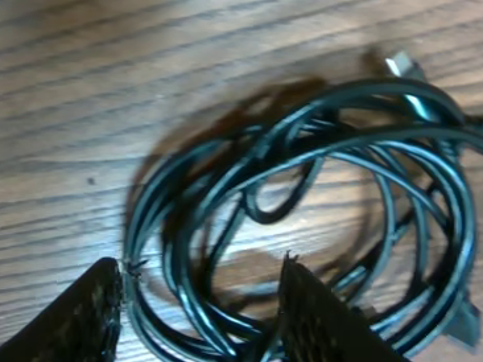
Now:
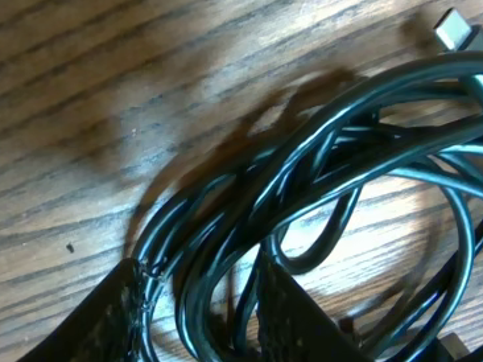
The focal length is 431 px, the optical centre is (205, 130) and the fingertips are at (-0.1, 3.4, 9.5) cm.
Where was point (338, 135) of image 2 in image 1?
[309, 120]
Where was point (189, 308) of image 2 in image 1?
[175, 248]
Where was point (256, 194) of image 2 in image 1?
[244, 154]
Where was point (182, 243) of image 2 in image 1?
[180, 191]
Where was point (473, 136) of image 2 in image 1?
[399, 135]
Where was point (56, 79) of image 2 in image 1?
[111, 46]
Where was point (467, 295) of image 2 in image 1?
[387, 280]
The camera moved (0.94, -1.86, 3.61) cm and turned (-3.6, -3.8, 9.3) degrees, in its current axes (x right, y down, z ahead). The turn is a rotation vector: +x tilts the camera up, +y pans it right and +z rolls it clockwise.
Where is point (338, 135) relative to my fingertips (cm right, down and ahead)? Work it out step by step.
Match in image 1: (309, 120)
Lens distortion: small
With the camera's turn undone = (309, 120) rotated by (3.6, 3.8, -9.3) degrees = (335, 73)
Disparity in y = 73 - 135 = -62 px
Pixels from centre = 73 - 130 = -57 px
Depth = (focal length * move down - pixels from centre * move ahead) / disparity = (431 * (-1.86) - (-57) * 3.61) / (-62) = (-801.66 - (-205.77)) / (-62) = -595.89 / (-62) = 9.6 cm
Right of the camera = (x - centre x) * depth / focal length = (338 - 205) * 9.6 / 431 = 3.0 cm
Down from the camera = (y - centre y) * depth / focal length = (135 - 130) * 9.6 / 431 = 0.1 cm
Offset = (right, down, depth) - fingertips = (3.0, 0.1, 9.6) - (-0.1, 3.4, 9.5) = (3.1, -3.3, 0.1) cm
Between the fingers? no
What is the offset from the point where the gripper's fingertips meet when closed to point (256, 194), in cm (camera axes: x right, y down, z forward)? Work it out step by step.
Match in image 1: (244, 154)
Lens distortion: small
With the camera's turn undone = (244, 154) rotated by (3.6, 3.8, -9.3) degrees = (274, 118)
Disparity in y = 118 - 194 = -76 px
Pixels from centre = 118 - 130 = -12 px
Depth = (focal length * move down - pixels from centre * move ahead) / disparity = (431 * (-1.86) - (-12) * 3.61) / (-76) = (-801.66 - (-43.32)) / (-76) = -758.34 / (-76) = 10.0 cm
Right of the camera = (x - centre x) * depth / focal length = (256 - 205) * 10.0 / 431 = 1.2 cm
Down from the camera = (y - centre y) * depth / focal length = (194 - 130) * 10.0 / 431 = 1.5 cm
Offset = (right, down, depth) - fingertips = (1.2, 1.5, 10.0) - (-0.1, 3.4, 9.5) = (1.3, -1.9, 0.5) cm
Between the fingers? maybe
